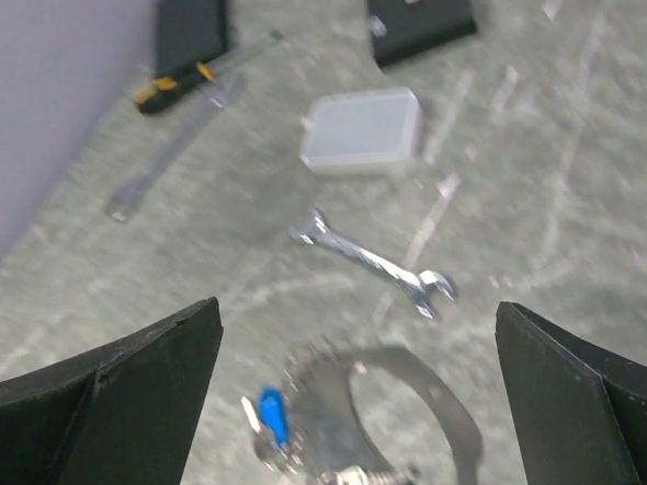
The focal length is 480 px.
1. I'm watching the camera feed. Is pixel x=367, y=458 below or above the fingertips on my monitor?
below
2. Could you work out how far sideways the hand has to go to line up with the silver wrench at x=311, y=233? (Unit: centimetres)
left 5.4 cm
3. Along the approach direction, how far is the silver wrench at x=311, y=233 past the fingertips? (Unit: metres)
0.211 m
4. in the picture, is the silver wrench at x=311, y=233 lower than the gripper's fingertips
no
